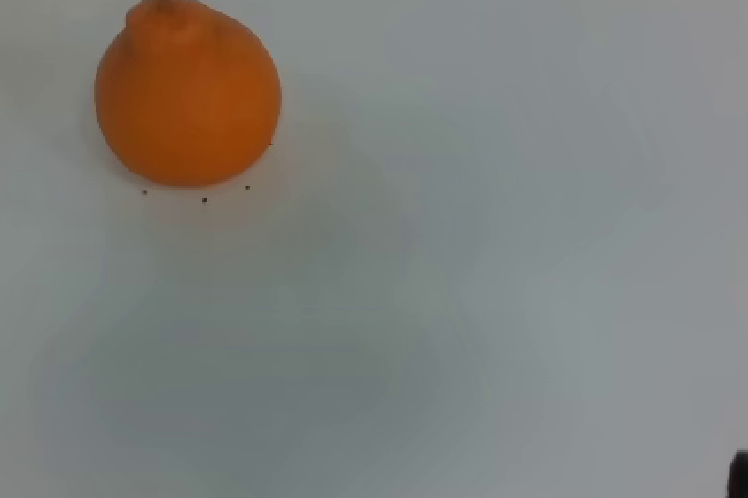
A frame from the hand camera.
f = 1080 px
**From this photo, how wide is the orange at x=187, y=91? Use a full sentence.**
The orange at x=187, y=91 has a width of 8.5cm.

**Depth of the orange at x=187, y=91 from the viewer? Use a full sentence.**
Measured from the camera, the orange at x=187, y=91 is 46.5cm away.

